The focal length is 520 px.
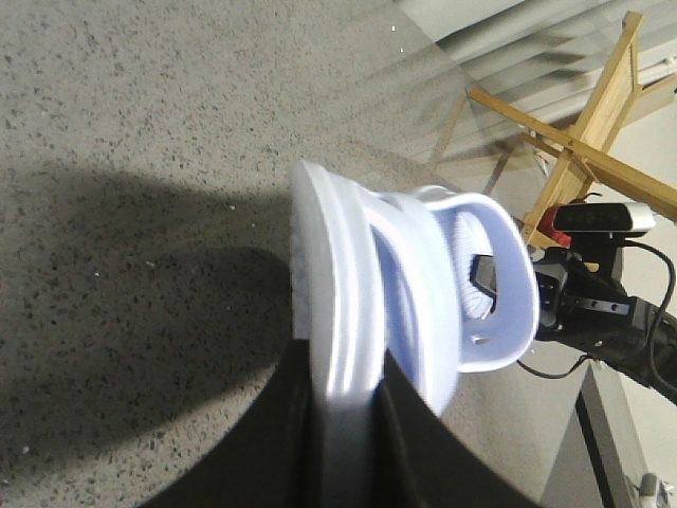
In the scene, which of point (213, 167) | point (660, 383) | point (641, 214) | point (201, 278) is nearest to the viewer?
point (201, 278)

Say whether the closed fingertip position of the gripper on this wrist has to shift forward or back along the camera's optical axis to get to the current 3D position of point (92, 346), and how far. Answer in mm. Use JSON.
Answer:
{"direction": "forward", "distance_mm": 81}

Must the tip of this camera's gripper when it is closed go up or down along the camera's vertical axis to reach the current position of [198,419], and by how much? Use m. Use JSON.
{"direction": "down", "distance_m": 0.049}

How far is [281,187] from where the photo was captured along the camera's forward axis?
338 mm

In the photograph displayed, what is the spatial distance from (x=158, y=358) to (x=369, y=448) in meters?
0.155

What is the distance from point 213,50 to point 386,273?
21.9 cm

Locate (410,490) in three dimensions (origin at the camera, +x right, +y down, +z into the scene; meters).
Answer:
(0.009, 0.031, 0.064)

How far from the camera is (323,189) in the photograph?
4.75 inches

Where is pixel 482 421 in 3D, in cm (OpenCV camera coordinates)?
(15.0, 19.6, 54.7)

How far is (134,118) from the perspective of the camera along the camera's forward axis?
24.6cm

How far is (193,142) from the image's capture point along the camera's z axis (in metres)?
0.276

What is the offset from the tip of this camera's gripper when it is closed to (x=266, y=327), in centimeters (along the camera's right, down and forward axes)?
(-4.0, 1.9, 17.1)

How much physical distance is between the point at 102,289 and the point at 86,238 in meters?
0.021

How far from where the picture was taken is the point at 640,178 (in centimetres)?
79.2

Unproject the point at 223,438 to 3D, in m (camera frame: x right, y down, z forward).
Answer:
(-0.017, 0.030, 0.076)

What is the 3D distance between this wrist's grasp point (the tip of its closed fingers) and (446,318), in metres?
0.060

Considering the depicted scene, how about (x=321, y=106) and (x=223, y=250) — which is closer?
(x=223, y=250)

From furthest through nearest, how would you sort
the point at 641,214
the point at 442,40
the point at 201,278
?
the point at 442,40 → the point at 641,214 → the point at 201,278

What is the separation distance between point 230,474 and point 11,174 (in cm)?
16.8

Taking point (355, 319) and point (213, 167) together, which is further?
point (213, 167)

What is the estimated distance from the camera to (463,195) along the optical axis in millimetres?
295

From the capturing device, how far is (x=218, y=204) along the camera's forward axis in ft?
0.919

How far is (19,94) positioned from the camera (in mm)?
199

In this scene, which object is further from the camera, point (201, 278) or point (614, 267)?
point (614, 267)

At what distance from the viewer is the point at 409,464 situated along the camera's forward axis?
0.070 meters

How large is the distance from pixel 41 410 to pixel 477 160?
786mm
